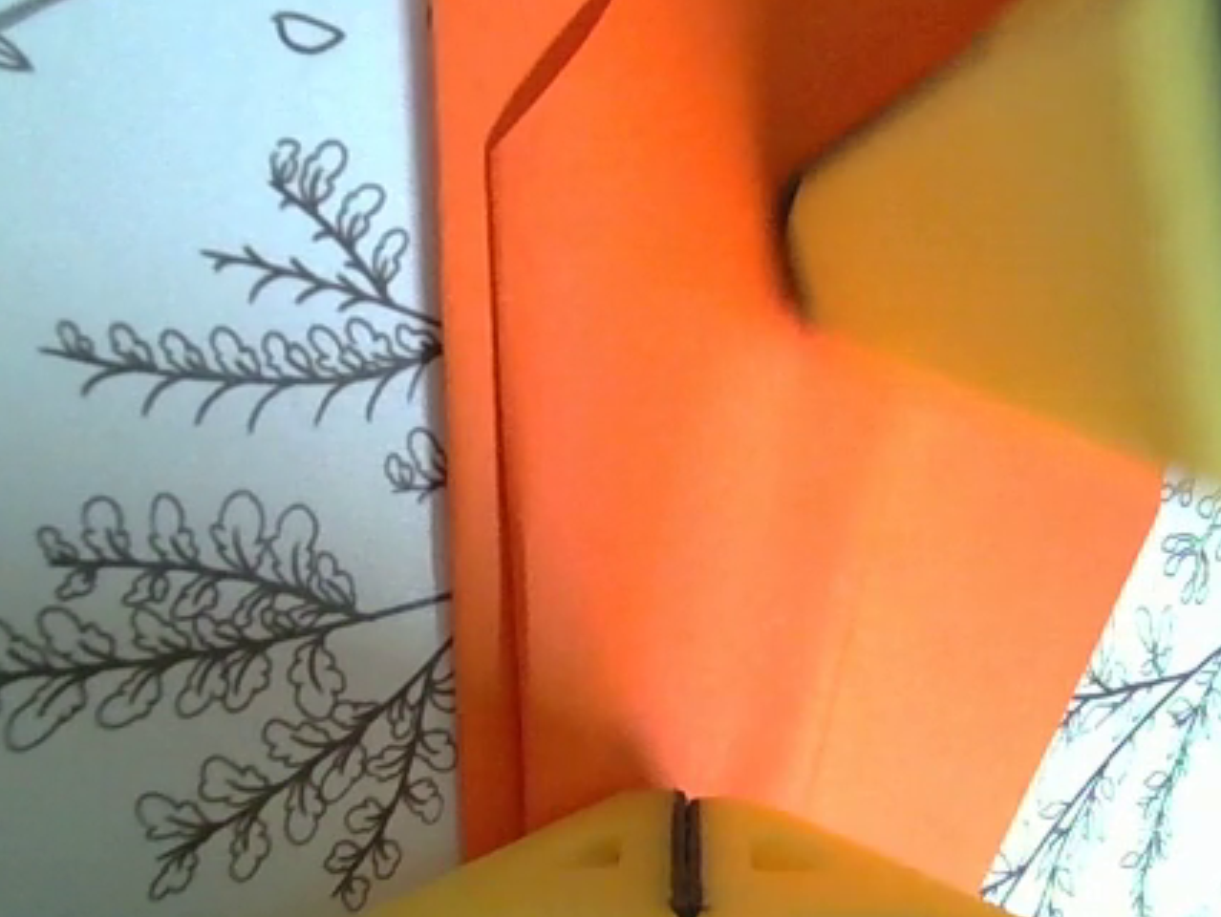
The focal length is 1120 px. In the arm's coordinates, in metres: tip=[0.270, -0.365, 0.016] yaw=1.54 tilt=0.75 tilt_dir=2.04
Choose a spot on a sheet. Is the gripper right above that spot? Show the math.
Sheet: pixel (680, 474)
Going straight down, the gripper lands at: (659, 842)
Error right in the picture ≈ 0.001 m
Error up in the picture ≈ 0.032 m
Picture right, in the arm's axes = (cos(yaw), sin(yaw)) = (cos(1.54), sin(1.54)) = (0.031, 1.000)
Picture up, in the arm's axes = (-sin(yaw), cos(yaw)) = (-1.000, 0.031)
Move = error right × picture right + error up × picture up = 0.001 × (0.031, 1.000) + 0.032 × (-1.000, 0.031) = (-0.032, 0.002) m
Goal = tip + move = (0.270, -0.365) + (-0.032, 0.002) = (0.238, -0.363) m
Length of the move = √((-0.032)² + 0.002²) = 0.032 m
Lined up (within 0.02 m)? 0.032 ≥ 0.02, so no
